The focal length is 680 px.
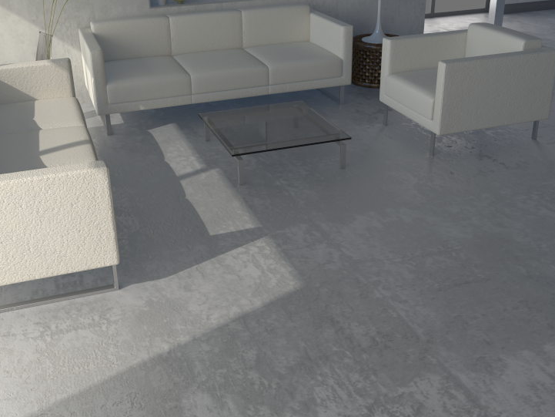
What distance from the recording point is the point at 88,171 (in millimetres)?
2590

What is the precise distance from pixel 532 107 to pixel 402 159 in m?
0.88

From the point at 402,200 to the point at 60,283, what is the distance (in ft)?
5.90

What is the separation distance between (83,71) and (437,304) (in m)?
3.50

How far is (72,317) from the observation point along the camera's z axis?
108 inches

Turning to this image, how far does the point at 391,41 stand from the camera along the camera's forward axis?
446 centimetres

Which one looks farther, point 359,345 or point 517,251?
point 517,251

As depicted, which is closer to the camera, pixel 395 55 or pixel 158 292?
pixel 158 292

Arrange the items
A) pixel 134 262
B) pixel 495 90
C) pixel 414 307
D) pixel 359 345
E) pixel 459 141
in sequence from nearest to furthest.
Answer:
1. pixel 359 345
2. pixel 414 307
3. pixel 134 262
4. pixel 495 90
5. pixel 459 141

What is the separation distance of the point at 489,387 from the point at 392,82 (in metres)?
2.53

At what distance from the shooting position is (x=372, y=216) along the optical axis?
3507mm

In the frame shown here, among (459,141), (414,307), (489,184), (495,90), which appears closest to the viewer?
(414,307)

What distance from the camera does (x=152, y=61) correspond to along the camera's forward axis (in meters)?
4.91

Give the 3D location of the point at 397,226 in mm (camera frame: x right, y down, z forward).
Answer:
(593, 86, 3409)

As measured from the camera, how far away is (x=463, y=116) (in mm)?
4091

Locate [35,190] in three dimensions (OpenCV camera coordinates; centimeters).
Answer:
(-91, -7, 255)

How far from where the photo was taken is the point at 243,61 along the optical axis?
16.0 feet

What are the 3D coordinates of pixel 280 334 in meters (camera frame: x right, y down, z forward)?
(0.01, 0.48, 2.64)

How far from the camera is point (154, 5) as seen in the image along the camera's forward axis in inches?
208

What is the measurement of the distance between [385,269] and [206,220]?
3.16 ft

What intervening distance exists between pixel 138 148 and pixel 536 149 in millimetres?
2513

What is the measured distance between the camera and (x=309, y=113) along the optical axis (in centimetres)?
439

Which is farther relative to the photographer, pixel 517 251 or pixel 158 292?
pixel 517 251
